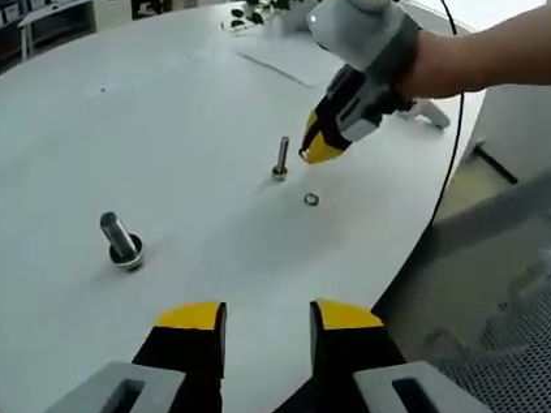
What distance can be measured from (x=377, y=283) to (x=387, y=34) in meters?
0.23

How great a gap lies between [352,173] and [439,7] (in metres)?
2.44

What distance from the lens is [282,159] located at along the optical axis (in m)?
0.32

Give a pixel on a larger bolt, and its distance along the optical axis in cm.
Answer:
[120, 239], 21.5 cm

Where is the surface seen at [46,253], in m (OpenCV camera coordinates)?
(-0.260, 0.061, 0.232)

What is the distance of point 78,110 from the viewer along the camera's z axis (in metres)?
0.40

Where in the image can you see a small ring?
(311, 199)

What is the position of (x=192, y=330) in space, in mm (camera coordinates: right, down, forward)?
(-29, 44, 88)

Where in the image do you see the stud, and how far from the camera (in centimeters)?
(282, 160), 32.5 centimeters

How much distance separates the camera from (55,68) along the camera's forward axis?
527 millimetres

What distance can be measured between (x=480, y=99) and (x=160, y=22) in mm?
1185

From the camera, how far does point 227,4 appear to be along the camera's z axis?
1051 mm

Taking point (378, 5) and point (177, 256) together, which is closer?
point (378, 5)

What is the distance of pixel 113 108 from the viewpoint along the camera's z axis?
0.41m

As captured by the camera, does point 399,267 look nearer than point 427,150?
Yes

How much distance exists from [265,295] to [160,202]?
0.16m

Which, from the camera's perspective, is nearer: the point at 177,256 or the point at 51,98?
the point at 177,256

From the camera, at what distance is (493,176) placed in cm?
177.3

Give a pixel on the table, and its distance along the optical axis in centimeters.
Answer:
(154, 112), 41.2 centimeters

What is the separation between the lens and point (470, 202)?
1.54m

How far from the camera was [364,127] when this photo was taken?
231 mm
